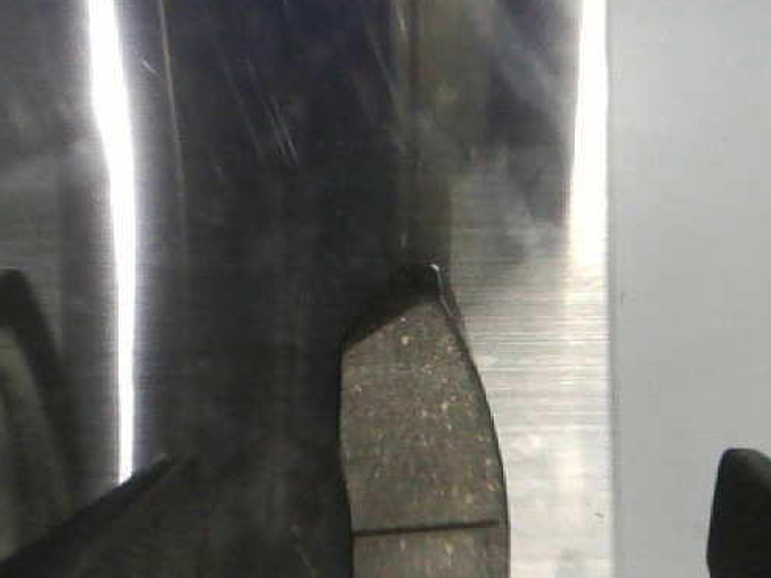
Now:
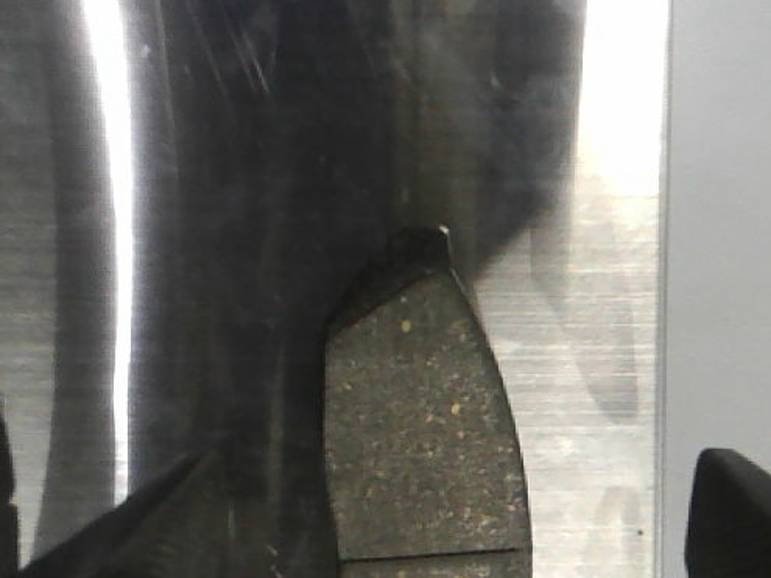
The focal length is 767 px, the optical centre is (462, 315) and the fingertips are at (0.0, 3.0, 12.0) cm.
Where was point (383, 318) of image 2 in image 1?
[388, 334]
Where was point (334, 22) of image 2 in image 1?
[349, 110]
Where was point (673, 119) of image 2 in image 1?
[616, 179]
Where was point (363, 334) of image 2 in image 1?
[372, 346]
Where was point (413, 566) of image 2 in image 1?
[412, 536]
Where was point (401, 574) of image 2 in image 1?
[402, 542]
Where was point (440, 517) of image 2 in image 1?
[433, 495]
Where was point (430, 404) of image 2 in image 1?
[424, 402]
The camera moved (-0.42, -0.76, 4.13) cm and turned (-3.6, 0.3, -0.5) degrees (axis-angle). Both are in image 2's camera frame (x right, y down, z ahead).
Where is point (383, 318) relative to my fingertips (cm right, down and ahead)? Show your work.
In image 1: (388, 334)
Lens distortion: small
With the camera's turn undone = (388, 334) rotated by (3.6, -0.3, 0.5) degrees = (384, 285)
Shift in y = 285 - 318 = -33 px
Pixels from centre = 285 - 315 = -30 px
Depth = (focal length × move down - pixels from centre × move ahead) / shift = (767 × (-0.76) - (-30) × 4.13) / (-33) = (-582.92 - (-123.9)) / (-33) = -459.02 / (-33) = 13.9 cm
Right of the camera = (x - centre x) × depth / focal length = (383 - 462) × 13.9 / 767 = -1.4 cm
Down from the camera = (y - centre y) × depth / focal length = (318 - 315) × 13.9 / 767 = 0.1 cm
Offset = (right, down, depth) - fingertips = (-1.4, 0.1, 13.9) - (0.0, 3.0, 12.0) = (-1.4, -2.9, 1.9) cm
Is that point where the fingertips would close? no
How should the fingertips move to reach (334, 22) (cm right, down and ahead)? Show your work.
In image 1: (349, 110)
Lens distortion: small
With the camera's turn undone = (349, 110) rotated by (3.6, -0.3, 0.5) degrees = (345, 56)
Shift in y = 56 - 22 = 34 px
Pixels from centre = 56 - 315 = -259 px
Depth = (focal length × move down - pixels from centre × move ahead) / shift = (767 × (-0.76) - (-259) × 4.13) / 34 = (-582.92 - (-1069.67)) / 34 = 486.75 / 34 = 14.3 cm
Right of the camera = (x - centre x) × depth / focal length = (334 - 462) × 14.3 / 767 = -2.4 cm
Down from the camera = (y - centre y) × depth / focal length = (22 - 315) × 14.3 / 767 = -5.5 cm
Offset = (right, down, depth) - fingertips = (-2.4, -5.5, 14.3) - (0.0, 3.0, 12.0) = (-2.4, -8.5, 2.3) cm
Is that point where the fingertips would close? no
